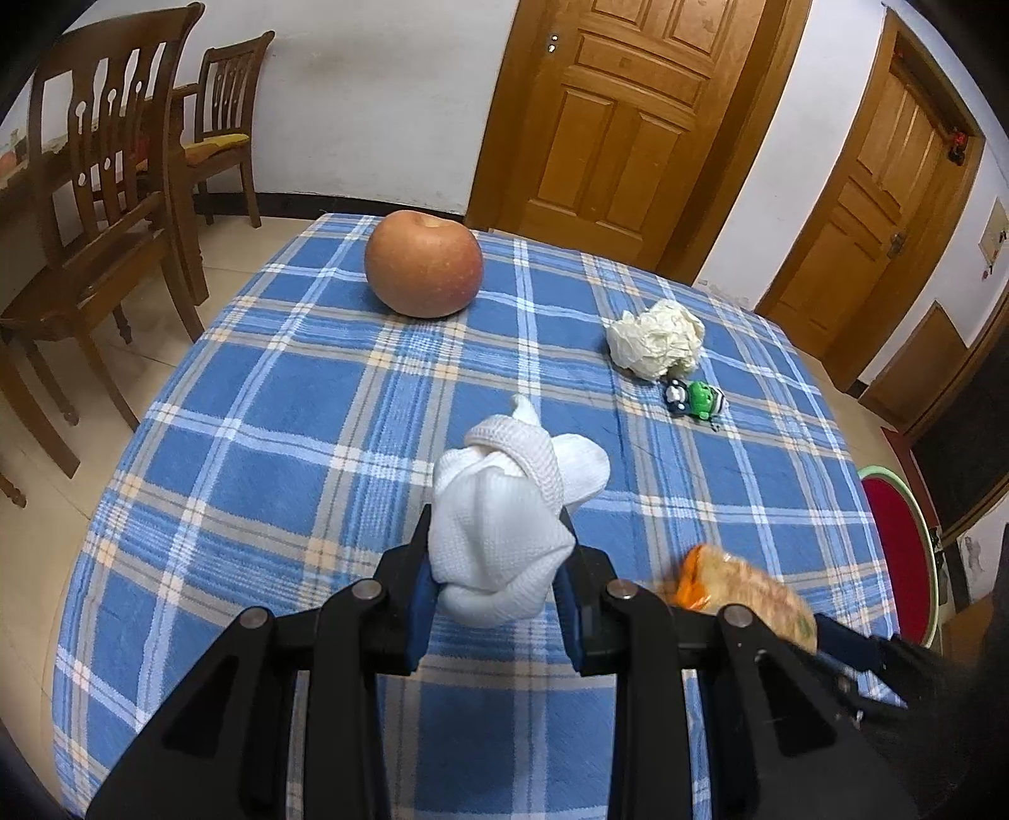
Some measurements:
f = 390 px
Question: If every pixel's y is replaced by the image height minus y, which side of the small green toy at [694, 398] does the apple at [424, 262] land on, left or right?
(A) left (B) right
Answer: A

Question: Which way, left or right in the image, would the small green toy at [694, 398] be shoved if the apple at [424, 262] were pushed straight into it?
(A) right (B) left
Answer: A

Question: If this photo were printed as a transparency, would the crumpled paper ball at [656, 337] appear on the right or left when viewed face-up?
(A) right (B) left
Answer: A

